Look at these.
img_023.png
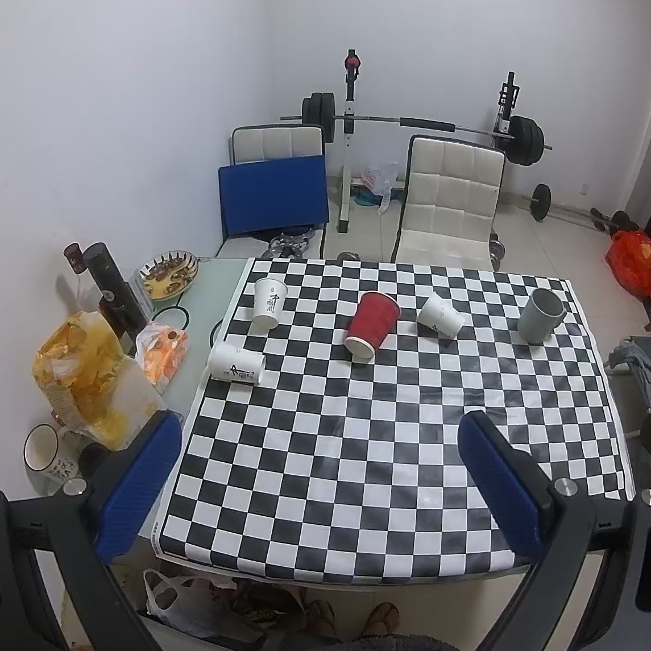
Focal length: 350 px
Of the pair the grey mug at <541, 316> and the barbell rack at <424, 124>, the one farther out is the barbell rack.
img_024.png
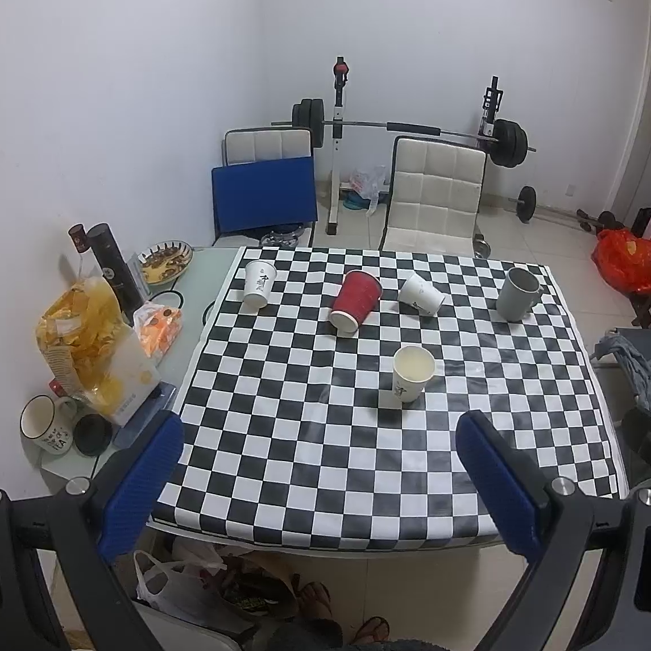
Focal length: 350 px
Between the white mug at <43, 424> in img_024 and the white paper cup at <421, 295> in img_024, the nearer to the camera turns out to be the white mug.
